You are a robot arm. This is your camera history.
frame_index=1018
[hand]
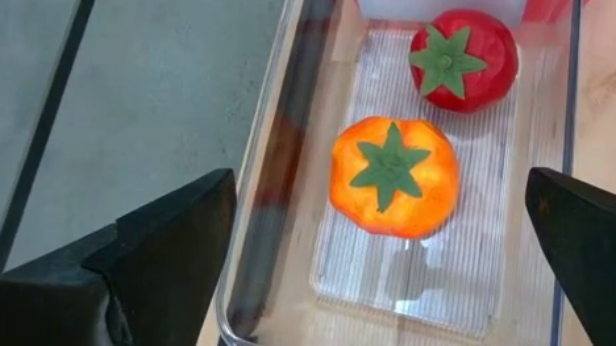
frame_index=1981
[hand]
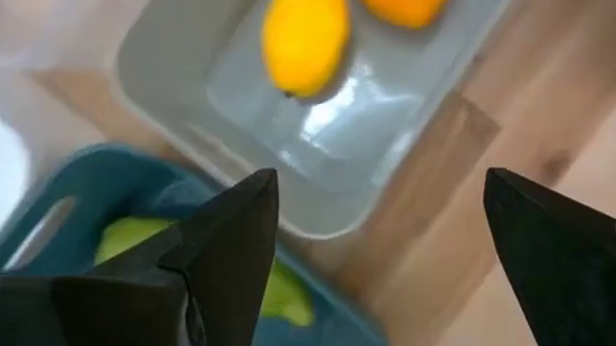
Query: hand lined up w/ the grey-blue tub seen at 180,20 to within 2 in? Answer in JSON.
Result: {"answer": false}
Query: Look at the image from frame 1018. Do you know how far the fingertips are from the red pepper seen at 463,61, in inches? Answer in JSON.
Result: {"answer_in": 6.3}
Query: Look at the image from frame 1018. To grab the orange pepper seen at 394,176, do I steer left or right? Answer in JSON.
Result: {"answer": "right"}
